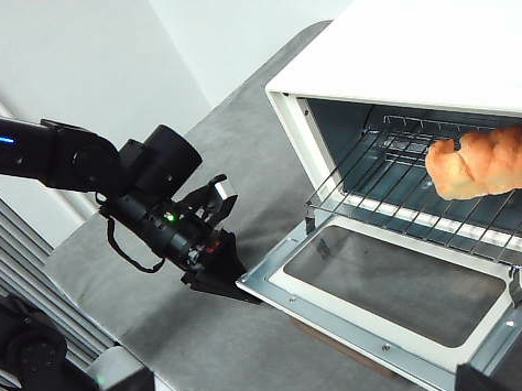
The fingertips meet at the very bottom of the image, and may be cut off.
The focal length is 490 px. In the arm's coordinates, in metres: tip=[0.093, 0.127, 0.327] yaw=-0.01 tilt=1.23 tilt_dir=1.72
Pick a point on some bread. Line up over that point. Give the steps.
Bread: at (508, 159)
Spot straight below the gripper: below the picture
Offset right in the picture ≈ 0.109 m
Offset up in the picture ≈ 0.298 m
Picture right, in the arm's axes = (cos(yaw), sin(yaw)) = (cos(-0.01), sin(-0.01)) = (1.000, -0.010)
Picture up, in the arm's axes = (-sin(yaw), cos(yaw)) = (0.010, 1.000)
Move = offset right × picture right + offset up × picture up = 0.109 × (1.000, -0.010) + 0.298 × (0.010, 1.000) = (0.112, 0.297) m
Goal = tip + move = (0.093, 0.127) + (0.112, 0.297) = (0.205, 0.424) m
Distance to move = √(0.112² + 0.297²) = 0.317 m
Lined up to begin with (within 0.02 m)? 0.317 ≥ 0.02, so no
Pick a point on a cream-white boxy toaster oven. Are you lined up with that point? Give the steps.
Cream-white boxy toaster oven: at (422, 281)
Spot straight below the gripper: below the picture
Offset right in the picture ≈ 0.005 m
Offset up in the picture ≈ 0.305 m
Picture right, in the arm's axes = (cos(yaw), sin(yaw)) = (cos(-0.01), sin(-0.01)) = (1.000, -0.010)
Picture up, in the arm's axes = (-sin(yaw), cos(yaw)) = (0.010, 1.000)
Move = offset right × picture right + offset up × picture up = 0.005 × (1.000, -0.010) + 0.305 × (0.010, 1.000) = (0.008, 0.305) m
Goal = tip + move = (0.093, 0.127) + (0.008, 0.305) = (0.101, 0.432) m
Distance to move = √(0.008² + 0.305²) = 0.305 m
Lined up (within 0.02 m)? 0.305 ≥ 0.02, so no
